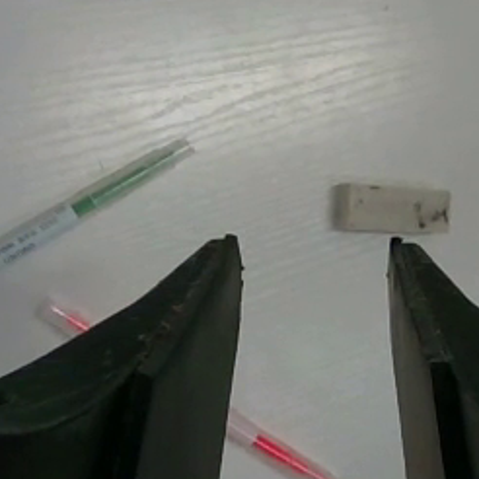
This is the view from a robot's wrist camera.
Pushing it away from the image centre, which direction does the grey eraser go: left or right?

right

If we cropped this photo down to only its left half, would the grey eraser still be in it?

no

